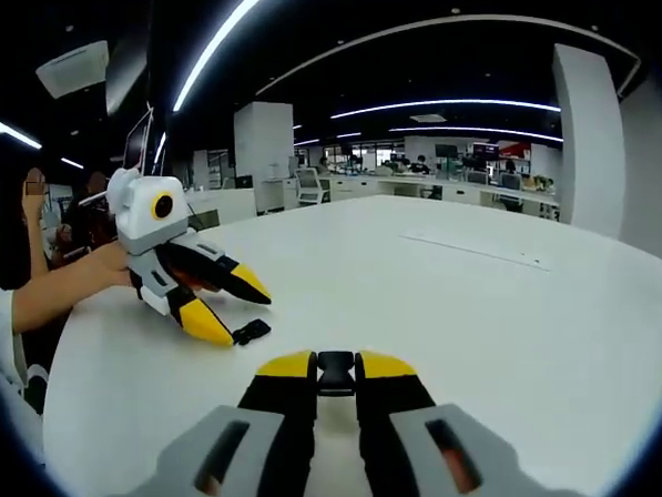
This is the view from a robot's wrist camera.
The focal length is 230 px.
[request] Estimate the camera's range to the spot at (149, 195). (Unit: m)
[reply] The spot at (149, 195) sits 0.16 m from the camera.
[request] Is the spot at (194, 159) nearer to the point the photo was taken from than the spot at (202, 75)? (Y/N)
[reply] N
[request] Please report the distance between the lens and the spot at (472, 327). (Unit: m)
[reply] Along the camera's viewing axis, the spot at (472, 327) is 0.17 m out.
